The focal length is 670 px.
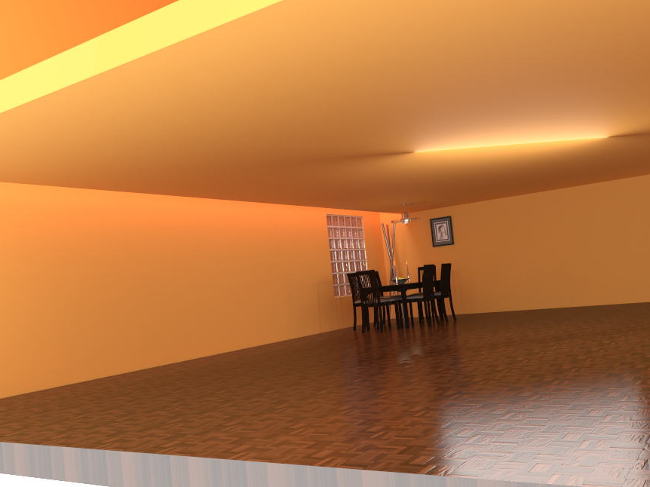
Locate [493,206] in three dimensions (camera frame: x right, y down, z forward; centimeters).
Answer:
(258, -56, 1025)

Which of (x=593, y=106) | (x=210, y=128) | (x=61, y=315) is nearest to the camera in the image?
(x=210, y=128)

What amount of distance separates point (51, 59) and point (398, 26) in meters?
1.68

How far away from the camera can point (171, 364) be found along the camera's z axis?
6.93 metres

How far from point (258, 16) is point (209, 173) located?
3.23 m

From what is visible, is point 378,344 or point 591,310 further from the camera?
point 591,310

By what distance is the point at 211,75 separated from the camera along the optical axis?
324 centimetres

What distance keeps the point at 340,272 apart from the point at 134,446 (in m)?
7.13

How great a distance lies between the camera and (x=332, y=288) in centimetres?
984

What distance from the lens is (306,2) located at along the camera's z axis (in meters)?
2.53

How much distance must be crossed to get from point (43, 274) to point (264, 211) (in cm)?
333

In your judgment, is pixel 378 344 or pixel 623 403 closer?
pixel 623 403

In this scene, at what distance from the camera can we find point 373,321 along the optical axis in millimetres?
10727

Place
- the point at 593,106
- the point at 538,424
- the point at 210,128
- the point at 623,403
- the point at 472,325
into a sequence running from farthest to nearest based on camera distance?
the point at 472,325 > the point at 593,106 > the point at 210,128 > the point at 623,403 > the point at 538,424

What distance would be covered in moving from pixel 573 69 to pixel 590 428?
6.90 ft

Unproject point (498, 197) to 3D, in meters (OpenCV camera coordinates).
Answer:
(2.60, -0.68, 10.09)

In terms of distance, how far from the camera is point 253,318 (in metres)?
8.25

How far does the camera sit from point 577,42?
3313 mm

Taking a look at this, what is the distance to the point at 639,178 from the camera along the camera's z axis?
9143mm

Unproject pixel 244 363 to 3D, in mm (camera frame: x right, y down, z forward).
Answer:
(-756, 1133, 6272)

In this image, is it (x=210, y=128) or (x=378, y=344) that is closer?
(x=210, y=128)

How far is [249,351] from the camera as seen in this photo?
7538 mm

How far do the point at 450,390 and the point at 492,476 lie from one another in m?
1.63
